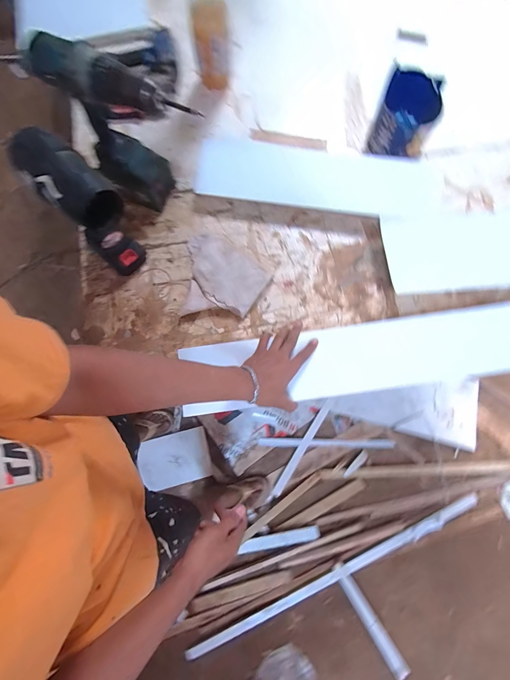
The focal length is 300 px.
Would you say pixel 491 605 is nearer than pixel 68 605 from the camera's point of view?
No

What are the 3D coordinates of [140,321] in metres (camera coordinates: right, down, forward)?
(-0.231, -0.037, 0.610)

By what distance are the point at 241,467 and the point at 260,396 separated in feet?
2.914

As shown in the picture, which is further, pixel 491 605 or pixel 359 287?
pixel 491 605

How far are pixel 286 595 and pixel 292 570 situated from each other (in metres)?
0.084

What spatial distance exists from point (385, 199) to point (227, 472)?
111.4 cm

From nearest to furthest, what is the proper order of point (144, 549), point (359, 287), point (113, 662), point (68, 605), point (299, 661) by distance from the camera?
point (68, 605) < point (113, 662) < point (144, 549) < point (359, 287) < point (299, 661)

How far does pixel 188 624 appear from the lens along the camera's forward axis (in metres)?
1.123

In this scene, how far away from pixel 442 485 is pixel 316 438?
0.531 metres

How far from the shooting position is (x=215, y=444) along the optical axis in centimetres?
127.4

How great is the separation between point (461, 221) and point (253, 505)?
1.164 meters

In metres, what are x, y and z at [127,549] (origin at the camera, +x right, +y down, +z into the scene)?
(-0.204, 0.334, 0.485)

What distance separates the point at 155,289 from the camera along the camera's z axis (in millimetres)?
629

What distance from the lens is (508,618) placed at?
1.143 metres

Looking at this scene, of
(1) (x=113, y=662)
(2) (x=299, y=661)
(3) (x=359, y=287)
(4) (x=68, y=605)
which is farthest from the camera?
(2) (x=299, y=661)

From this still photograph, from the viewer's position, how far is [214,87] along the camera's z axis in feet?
2.474

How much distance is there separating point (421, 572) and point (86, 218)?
5.178 ft

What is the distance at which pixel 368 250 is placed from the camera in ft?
2.125

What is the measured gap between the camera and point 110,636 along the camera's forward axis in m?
0.382

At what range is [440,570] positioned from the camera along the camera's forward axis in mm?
1165

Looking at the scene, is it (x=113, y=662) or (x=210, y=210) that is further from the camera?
(x=210, y=210)

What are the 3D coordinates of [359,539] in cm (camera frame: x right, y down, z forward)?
(40.7, 78.0, 118.3)

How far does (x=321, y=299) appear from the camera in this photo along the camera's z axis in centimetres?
62.7
